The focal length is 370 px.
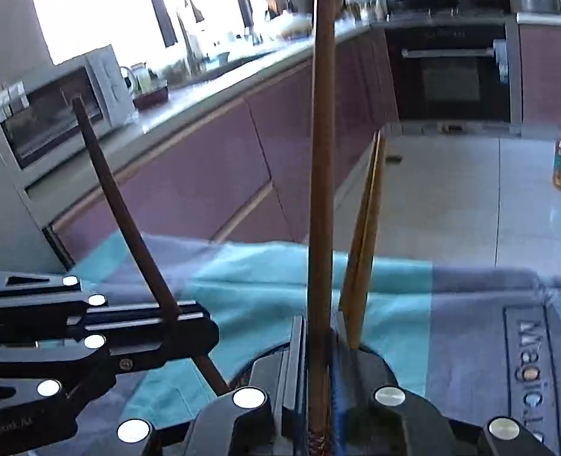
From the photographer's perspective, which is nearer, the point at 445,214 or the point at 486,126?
the point at 445,214

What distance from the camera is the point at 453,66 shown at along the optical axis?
74.58 inches

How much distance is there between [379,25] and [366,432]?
237.4cm

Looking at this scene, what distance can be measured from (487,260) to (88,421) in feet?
4.477

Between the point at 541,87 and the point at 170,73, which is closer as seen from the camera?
the point at 170,73

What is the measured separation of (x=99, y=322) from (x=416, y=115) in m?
2.423

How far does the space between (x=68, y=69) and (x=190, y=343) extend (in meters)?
0.937

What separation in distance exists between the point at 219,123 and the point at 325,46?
98.3 centimetres

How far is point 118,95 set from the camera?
3.051ft

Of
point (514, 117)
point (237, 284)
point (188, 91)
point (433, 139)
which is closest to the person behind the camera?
point (237, 284)

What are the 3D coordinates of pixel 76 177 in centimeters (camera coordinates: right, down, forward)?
(-42.1, -10.5, 67.6)

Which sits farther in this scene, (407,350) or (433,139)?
(433,139)

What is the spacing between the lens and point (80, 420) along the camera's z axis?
10.98 inches

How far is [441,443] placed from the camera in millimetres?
57

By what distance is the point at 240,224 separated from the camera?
114.0 centimetres

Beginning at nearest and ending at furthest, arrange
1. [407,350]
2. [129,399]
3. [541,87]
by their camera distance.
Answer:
[407,350] < [129,399] < [541,87]

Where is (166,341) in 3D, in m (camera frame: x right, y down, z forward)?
(-0.043, 0.041, 0.127)

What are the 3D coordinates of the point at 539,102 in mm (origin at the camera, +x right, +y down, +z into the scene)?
(1512, -768, 1713)

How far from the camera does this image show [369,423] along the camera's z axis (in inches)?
2.78

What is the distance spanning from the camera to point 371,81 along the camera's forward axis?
215.2 cm

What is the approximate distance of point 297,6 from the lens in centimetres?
219.1

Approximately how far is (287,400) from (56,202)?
0.728 metres

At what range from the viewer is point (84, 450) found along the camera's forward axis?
248 millimetres
